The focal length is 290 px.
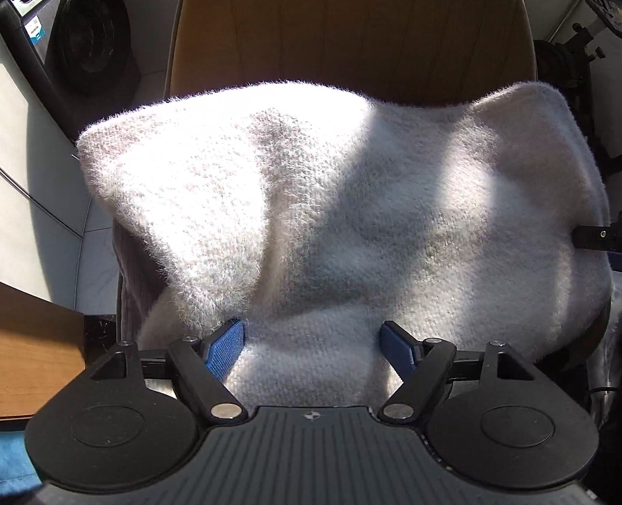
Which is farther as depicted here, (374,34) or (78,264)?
(78,264)

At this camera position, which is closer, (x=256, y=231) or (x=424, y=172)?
(x=256, y=231)

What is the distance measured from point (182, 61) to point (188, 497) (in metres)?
0.32

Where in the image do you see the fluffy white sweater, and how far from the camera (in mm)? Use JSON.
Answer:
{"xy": [330, 201], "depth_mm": 143}

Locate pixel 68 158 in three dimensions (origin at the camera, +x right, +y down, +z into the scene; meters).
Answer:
(-0.786, -0.309, 0.684)

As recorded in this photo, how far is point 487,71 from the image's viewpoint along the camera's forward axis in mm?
271

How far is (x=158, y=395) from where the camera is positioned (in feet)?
0.20

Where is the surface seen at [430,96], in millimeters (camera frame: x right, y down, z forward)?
(144, -189, 302)

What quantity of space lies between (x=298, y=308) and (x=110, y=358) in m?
0.08

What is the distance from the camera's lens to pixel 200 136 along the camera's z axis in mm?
140

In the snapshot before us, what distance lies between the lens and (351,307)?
0.14 meters

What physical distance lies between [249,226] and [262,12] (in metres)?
0.24

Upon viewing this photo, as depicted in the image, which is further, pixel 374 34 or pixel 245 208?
pixel 374 34

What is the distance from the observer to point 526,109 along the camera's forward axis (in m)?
0.18

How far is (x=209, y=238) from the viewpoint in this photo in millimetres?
124

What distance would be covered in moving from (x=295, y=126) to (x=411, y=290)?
10.7 centimetres

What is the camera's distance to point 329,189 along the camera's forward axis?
0.475ft

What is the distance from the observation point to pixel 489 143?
19.6 cm
